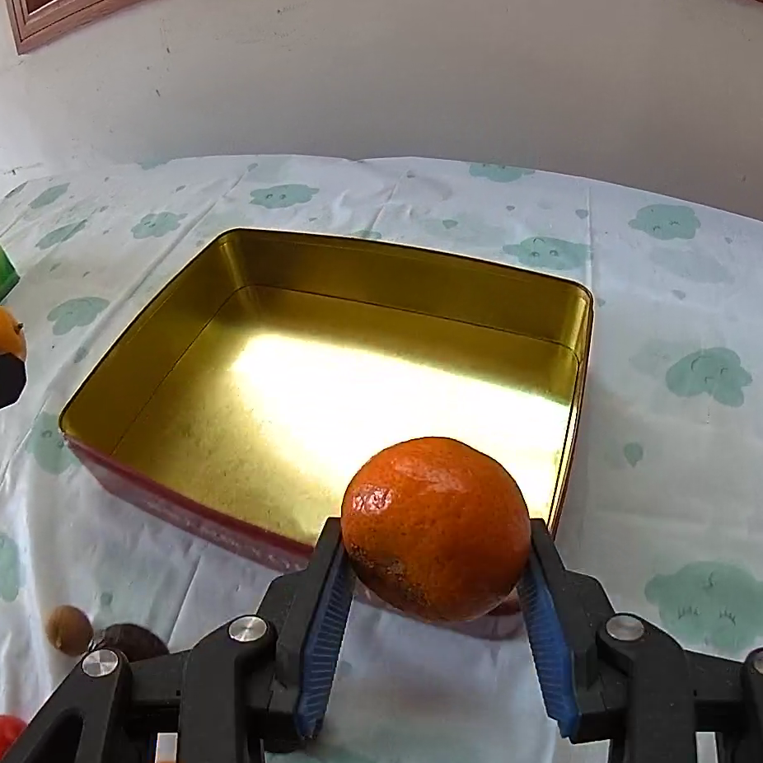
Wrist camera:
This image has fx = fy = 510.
[request] Tell me the width of the tangerine at (434, 518) in the real world.
a) 27 mm
b) 40 mm
[reply] b
[request] Next, the distance between the shallow gold tin tray at (292, 354) and the tangerine at (434, 518).
a) 46 mm
b) 21 mm
c) 222 mm
d) 101 mm
[reply] c
[request] Which object, the shallow gold tin tray or the tangerine at (434, 518), has more distance to the camera?
a) the tangerine
b) the shallow gold tin tray
[reply] b
